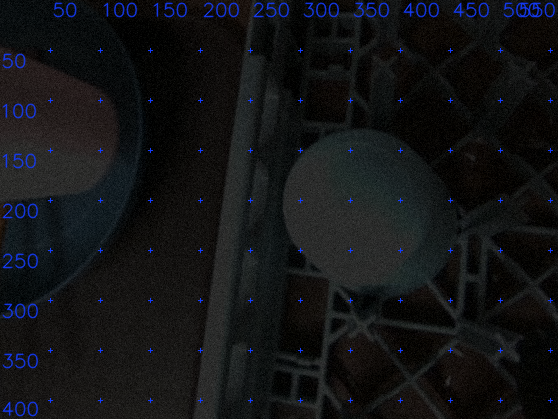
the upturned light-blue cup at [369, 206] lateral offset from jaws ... Right by 5 cm.
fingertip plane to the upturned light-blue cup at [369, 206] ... 10 cm.
